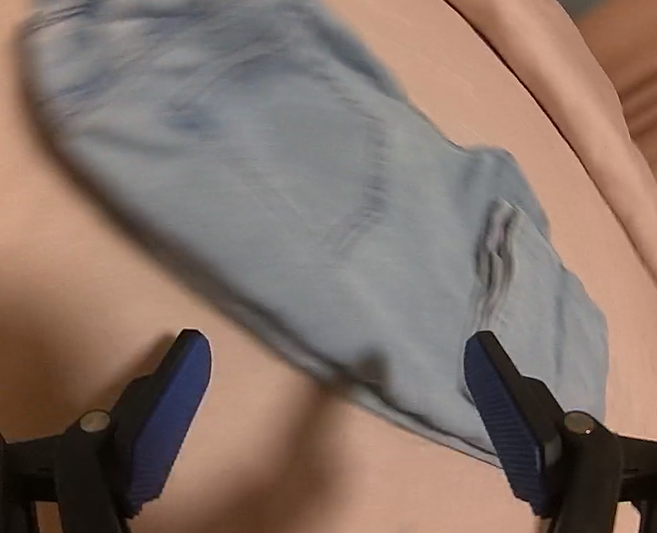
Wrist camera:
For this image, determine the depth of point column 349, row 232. 17.4 centimetres.
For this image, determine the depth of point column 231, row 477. 11.8 centimetres.
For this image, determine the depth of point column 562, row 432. 7.1 centimetres.
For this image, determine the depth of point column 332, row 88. 18.9 centimetres.
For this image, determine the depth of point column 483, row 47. 44.5 centimetres.
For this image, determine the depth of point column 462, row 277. 21.9 centimetres.
